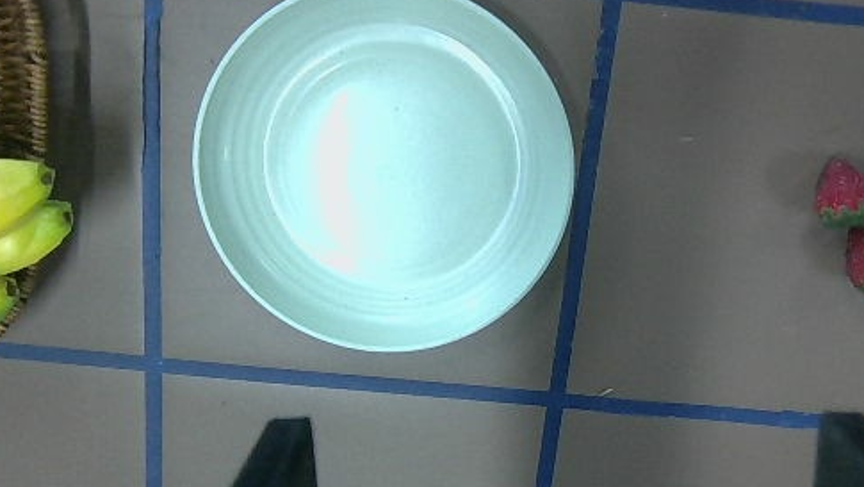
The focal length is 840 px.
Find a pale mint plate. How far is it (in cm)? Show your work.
Position in the image: (383, 157)
Edge pixels: (191, 165), (574, 165)
Size in pixels = 574 - 191 = 383 px
Actual size ~ 19.6 cm
Depth = focal length * actual size / size in pixels = 840 * 19.6 / 383 = 43.0 cm
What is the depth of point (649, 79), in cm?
44.4
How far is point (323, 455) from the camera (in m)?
0.505
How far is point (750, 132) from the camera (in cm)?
45.3
